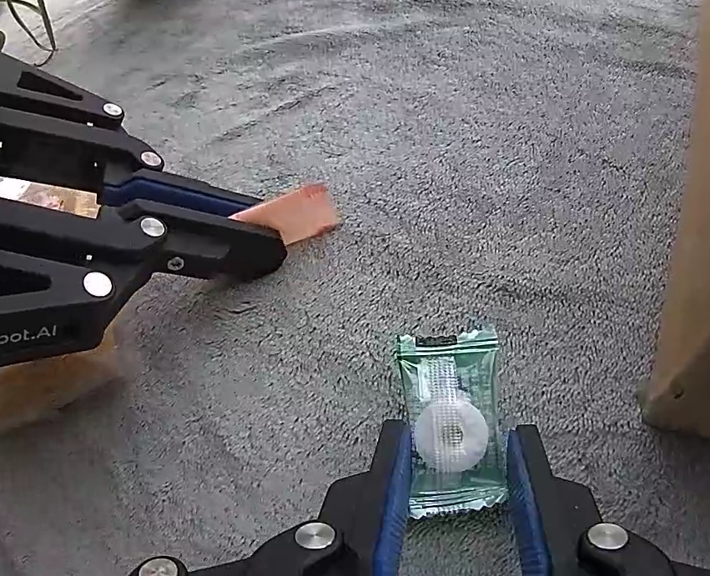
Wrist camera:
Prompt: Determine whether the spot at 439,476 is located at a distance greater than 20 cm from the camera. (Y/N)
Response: N

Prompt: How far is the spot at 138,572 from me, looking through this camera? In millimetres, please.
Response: 70 mm from the camera.

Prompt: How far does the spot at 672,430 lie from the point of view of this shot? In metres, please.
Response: It's about 0.11 m away.

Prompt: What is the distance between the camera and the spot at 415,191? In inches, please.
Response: Roughly 7 in from the viewpoint.

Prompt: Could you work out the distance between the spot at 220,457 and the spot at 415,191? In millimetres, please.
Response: It's about 105 mm.

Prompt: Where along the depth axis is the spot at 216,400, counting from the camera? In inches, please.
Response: Depth: 6 in.

